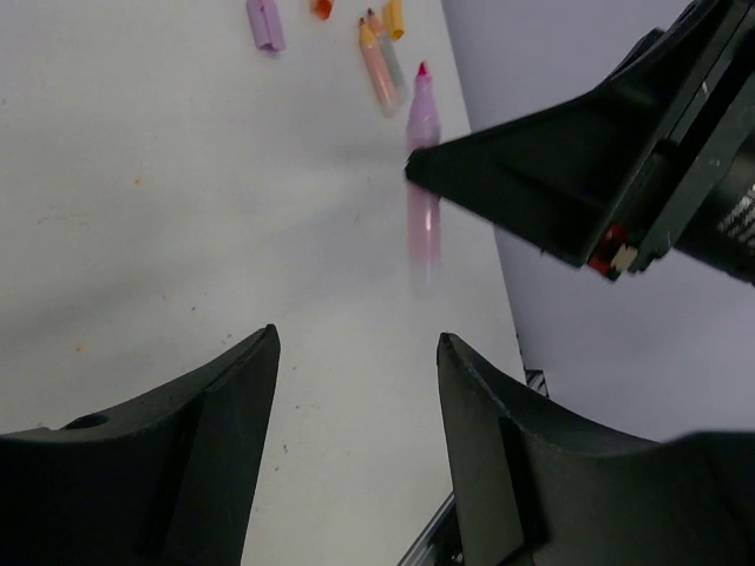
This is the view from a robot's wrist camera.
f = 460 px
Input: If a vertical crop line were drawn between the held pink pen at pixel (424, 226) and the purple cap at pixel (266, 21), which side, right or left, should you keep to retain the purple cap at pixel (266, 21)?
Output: left
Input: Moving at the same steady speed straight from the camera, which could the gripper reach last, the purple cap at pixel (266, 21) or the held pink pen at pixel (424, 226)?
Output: the purple cap
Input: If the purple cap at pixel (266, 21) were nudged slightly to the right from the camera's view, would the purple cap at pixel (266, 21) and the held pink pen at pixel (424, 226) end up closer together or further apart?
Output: closer together
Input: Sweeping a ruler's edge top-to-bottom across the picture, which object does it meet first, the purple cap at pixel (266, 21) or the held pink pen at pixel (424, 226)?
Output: the purple cap
